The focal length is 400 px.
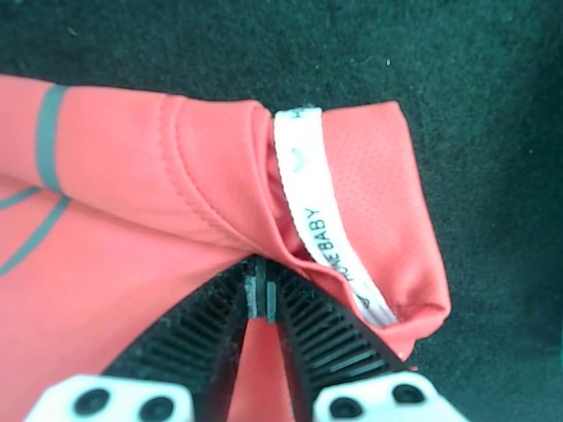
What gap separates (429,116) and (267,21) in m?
0.052

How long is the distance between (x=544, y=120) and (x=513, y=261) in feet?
0.146

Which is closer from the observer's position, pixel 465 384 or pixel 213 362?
pixel 213 362

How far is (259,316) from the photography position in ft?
0.396

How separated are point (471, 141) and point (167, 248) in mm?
97

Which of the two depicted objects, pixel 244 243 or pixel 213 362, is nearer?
pixel 213 362

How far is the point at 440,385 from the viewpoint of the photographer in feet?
0.463

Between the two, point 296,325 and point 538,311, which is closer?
point 296,325

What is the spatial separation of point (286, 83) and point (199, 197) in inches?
1.60

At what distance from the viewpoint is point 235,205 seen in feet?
0.379

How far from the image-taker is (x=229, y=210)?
4.58 inches

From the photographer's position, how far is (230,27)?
0.355 ft

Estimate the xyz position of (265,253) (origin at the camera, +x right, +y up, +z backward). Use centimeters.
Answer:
(-0.8, -1.3, -12.2)

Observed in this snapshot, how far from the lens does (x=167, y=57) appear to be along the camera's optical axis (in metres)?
0.111

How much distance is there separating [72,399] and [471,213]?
11.3 cm

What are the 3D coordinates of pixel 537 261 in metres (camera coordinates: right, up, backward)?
(0.079, -0.016, -0.128)

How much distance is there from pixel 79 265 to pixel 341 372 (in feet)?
0.284

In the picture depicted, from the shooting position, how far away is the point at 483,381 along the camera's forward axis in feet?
0.462

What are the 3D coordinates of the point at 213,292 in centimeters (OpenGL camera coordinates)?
(-2.1, -2.2, -10.7)

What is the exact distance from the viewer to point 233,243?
4.82 inches

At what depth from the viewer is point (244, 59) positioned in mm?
111
